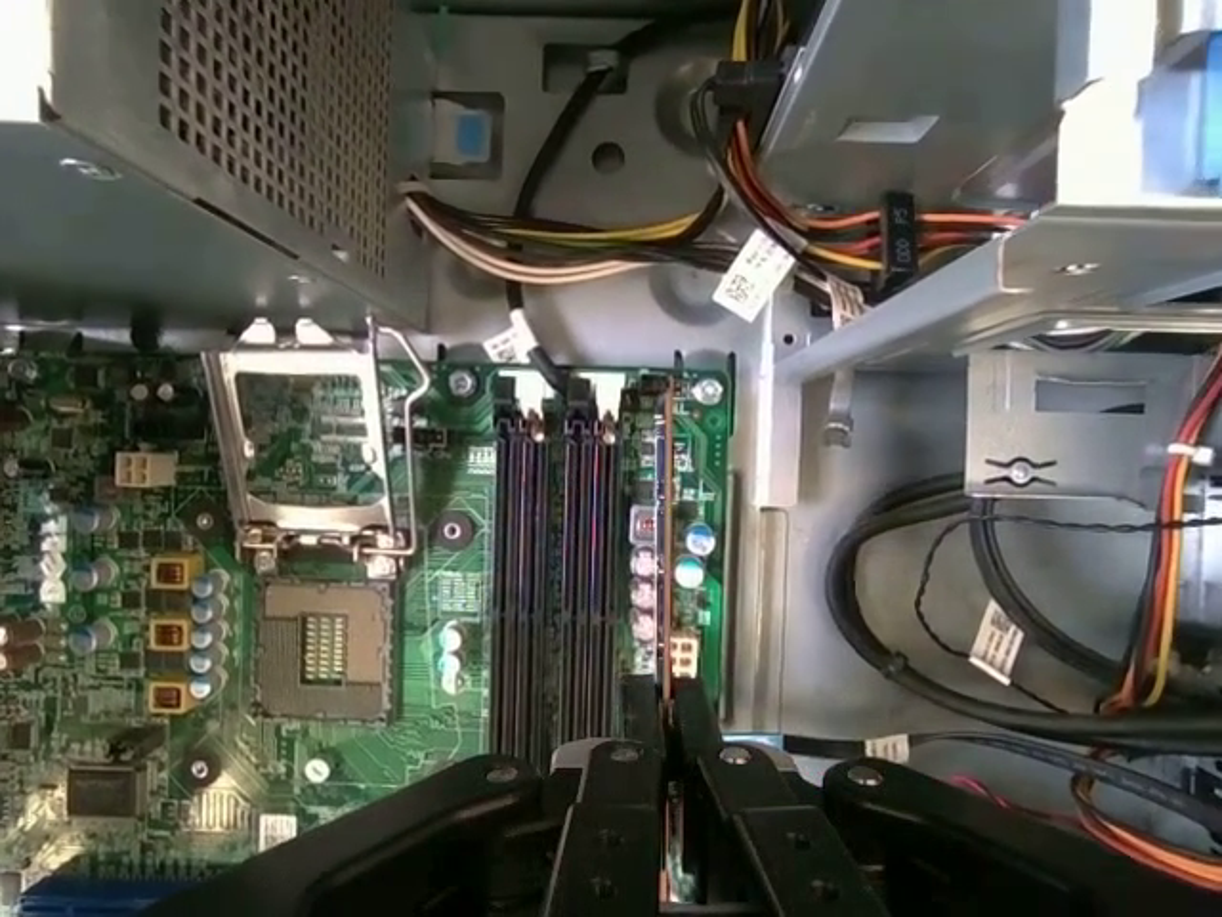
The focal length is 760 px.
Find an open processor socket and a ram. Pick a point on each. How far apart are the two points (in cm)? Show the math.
Open processor socket: at (327, 652), depth ≈ 22.3 cm
Ram: at (667, 518), depth ≈ 21.6 cm
Difference across the image ≈ 10.8 cm
Depth difference = 22.3 - 21.6 = 0.7 cm
Total distance = sqrt(difference across the image^2 + depth difference^2) = sqrt(10.8^2 + 0.7^2) = 10.8 cm
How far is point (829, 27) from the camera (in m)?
0.124
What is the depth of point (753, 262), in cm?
19.3
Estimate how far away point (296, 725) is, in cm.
22.5
